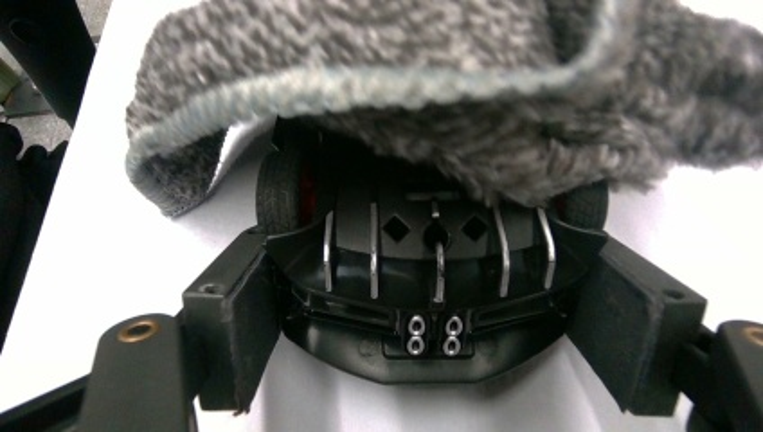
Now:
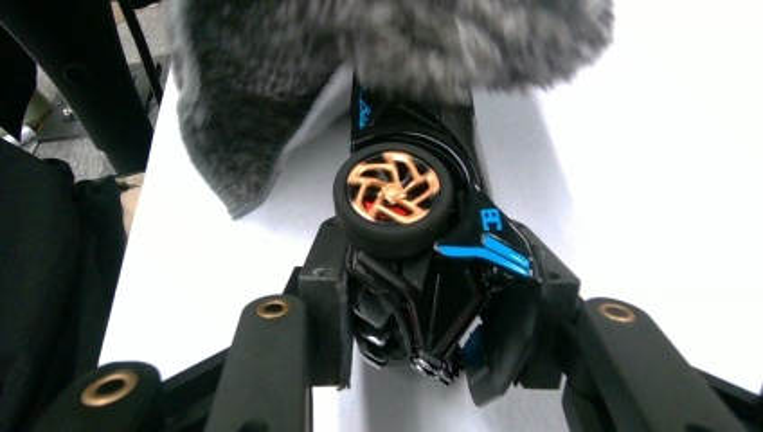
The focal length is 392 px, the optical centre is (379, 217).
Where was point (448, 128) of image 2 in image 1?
moved
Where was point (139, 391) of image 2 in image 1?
on the gripper
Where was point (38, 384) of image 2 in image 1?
out of view
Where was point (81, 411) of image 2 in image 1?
on the gripper
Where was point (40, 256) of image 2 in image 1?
out of view
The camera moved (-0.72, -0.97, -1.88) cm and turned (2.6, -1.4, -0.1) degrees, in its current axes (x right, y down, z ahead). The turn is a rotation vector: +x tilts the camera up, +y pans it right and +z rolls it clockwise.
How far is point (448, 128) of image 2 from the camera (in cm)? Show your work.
Same point in image 1: it moved, so can't triangulate
Depth ~ 9.2 cm
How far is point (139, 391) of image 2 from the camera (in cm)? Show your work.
Same point in image 1: it moves with the camera, so can't triangulate
Depth ~ 5.1 cm
